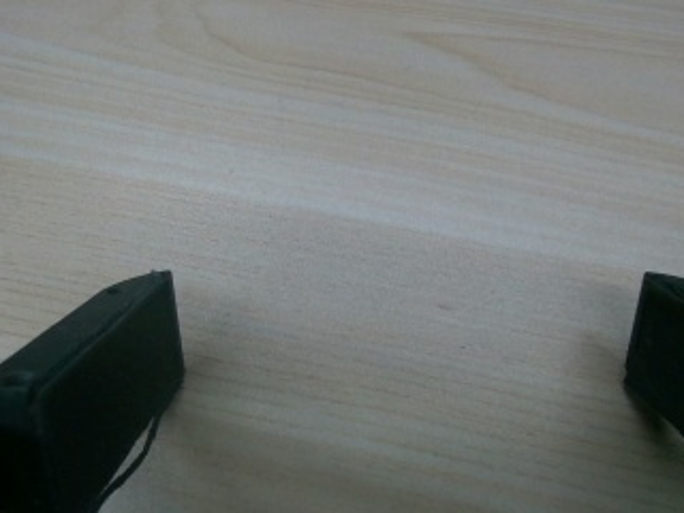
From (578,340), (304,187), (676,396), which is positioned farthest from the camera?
(304,187)

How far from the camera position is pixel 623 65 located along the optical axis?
0.14 metres

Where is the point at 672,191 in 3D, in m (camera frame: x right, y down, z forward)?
(0.087, -0.017, 0.117)

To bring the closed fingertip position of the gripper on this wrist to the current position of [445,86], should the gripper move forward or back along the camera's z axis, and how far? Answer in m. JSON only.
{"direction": "forward", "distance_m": 0.024}

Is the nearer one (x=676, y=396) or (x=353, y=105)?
(x=676, y=396)

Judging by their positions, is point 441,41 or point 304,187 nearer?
point 304,187

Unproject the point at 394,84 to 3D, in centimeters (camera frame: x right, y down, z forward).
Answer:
(1.6, -5.1, 13.7)

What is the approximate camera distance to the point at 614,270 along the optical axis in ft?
0.35

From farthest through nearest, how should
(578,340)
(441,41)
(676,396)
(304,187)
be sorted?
1. (441,41)
2. (304,187)
3. (578,340)
4. (676,396)

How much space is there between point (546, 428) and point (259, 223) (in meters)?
0.08

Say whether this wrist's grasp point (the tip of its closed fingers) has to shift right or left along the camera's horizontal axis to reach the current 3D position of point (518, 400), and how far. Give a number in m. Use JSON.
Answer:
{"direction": "right", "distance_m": 0.023}

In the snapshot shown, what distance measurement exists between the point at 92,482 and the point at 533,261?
9.6cm

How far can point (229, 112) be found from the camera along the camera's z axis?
0.13 meters

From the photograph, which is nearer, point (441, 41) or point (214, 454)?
point (214, 454)

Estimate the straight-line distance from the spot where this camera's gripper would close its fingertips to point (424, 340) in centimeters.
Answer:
1.5

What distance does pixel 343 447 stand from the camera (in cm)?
9.2

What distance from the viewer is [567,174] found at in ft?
0.40

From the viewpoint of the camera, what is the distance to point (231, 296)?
108mm

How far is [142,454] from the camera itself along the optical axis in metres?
0.09

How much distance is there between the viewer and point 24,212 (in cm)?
12.0

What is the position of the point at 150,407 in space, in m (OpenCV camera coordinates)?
(-0.031, 0.024, 0.076)

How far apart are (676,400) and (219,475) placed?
0.274 feet

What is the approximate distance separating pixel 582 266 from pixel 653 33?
0.09m

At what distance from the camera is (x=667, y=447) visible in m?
0.09

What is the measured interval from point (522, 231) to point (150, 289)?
8.5 centimetres

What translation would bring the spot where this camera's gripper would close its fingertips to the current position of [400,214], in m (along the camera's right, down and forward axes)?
(0.001, -0.019, 0.005)

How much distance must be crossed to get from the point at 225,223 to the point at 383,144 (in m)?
0.05
